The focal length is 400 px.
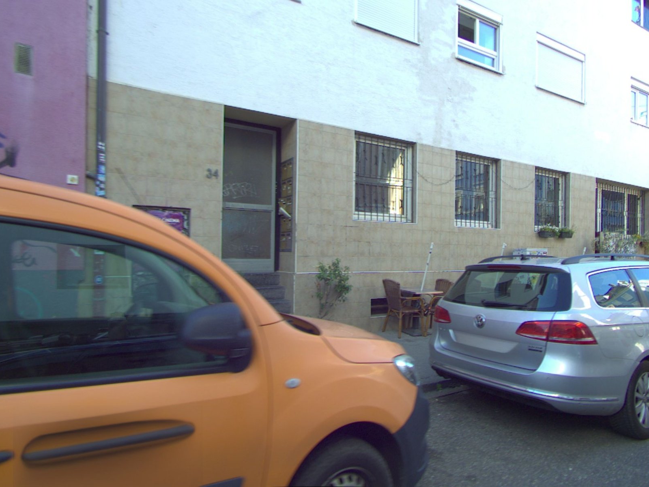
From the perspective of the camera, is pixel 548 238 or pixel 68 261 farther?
pixel 548 238

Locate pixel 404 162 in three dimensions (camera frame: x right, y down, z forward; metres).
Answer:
(1.52, -1.47, 7.58)

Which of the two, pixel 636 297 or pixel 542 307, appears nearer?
pixel 542 307

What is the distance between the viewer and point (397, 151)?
7.49 metres

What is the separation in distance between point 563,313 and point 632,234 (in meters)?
11.2

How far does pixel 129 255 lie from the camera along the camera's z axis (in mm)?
1526

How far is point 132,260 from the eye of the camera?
1513 millimetres

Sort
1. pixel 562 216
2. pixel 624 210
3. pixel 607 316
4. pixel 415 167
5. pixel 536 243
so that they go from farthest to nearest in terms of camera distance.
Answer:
pixel 624 210 > pixel 562 216 > pixel 536 243 > pixel 415 167 > pixel 607 316

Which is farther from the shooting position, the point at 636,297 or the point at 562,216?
the point at 562,216

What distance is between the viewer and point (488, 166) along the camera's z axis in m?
8.82

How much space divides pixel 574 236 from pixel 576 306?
328 inches

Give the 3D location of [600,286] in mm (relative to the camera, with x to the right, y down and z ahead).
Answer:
(2388, 358, 3459)

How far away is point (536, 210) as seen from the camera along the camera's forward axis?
1063 centimetres

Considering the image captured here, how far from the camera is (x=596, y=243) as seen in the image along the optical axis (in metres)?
10.3

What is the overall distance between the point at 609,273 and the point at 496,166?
5561 millimetres

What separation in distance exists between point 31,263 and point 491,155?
29.2 ft

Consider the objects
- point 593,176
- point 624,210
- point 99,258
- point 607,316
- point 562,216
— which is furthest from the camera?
point 624,210

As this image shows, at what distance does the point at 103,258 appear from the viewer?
1.44m

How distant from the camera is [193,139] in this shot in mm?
5433

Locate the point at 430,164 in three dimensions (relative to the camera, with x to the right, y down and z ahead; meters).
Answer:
(2.05, -1.47, 7.68)

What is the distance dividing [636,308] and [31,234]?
4336 millimetres

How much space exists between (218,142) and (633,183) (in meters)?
12.4

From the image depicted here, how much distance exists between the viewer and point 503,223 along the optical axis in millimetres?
8782
